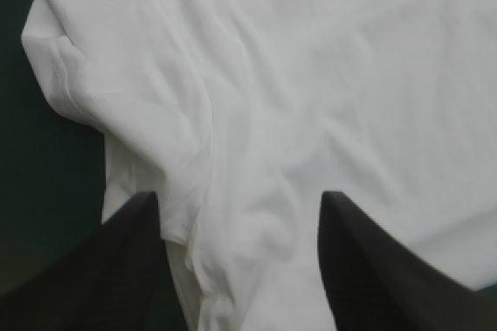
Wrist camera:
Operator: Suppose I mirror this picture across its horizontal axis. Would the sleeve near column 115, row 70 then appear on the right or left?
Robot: left
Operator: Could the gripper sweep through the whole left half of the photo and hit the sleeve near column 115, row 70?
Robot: yes
